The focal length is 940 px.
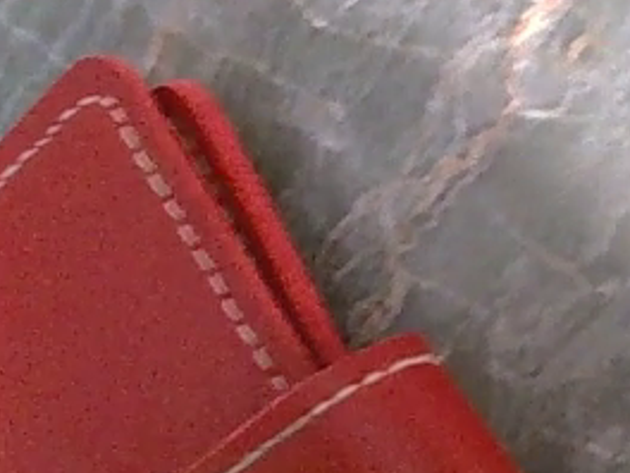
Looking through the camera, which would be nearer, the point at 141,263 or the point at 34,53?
the point at 141,263

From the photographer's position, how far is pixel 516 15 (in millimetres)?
88

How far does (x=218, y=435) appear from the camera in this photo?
0.09 m

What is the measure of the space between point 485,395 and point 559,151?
0.085ft

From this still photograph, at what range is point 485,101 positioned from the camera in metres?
0.09

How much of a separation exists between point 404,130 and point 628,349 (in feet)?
0.10

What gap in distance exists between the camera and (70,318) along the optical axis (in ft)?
0.34

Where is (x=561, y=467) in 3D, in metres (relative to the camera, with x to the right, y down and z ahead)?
(0.025, 0.023, 0.091)

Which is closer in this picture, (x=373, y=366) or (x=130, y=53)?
(x=373, y=366)

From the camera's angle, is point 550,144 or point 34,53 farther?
point 34,53

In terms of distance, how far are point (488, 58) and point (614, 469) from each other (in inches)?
1.65

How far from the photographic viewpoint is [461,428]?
0.08 meters

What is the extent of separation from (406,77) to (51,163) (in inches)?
1.51

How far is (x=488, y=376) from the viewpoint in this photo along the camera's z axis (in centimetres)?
9.4

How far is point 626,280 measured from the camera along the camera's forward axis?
85mm

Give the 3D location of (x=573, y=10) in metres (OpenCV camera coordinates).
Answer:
(0.024, -0.021, 0.085)

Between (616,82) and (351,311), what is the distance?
3.7cm

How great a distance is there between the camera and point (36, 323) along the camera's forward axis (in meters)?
0.10

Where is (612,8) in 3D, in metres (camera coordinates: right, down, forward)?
(0.027, -0.021, 0.084)

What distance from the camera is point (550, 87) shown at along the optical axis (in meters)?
0.09

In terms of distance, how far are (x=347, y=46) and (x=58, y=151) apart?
3.2cm
